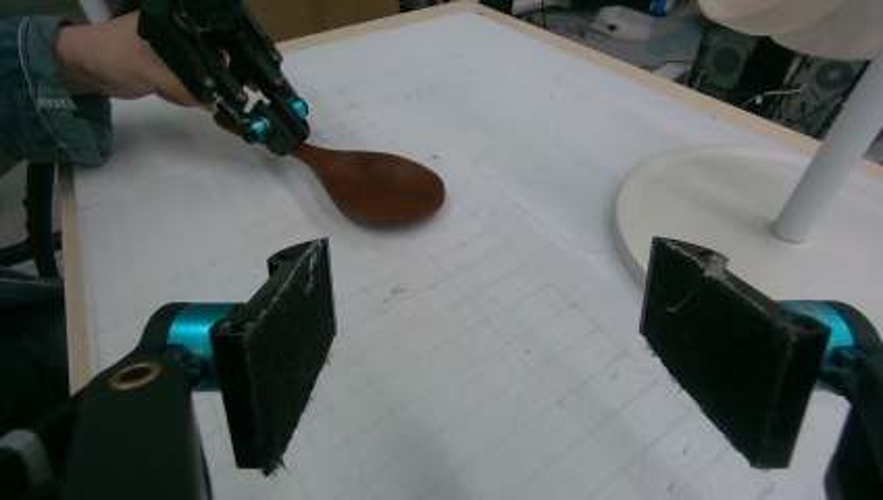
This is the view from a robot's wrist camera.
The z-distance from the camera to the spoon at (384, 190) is 325 millimetres.
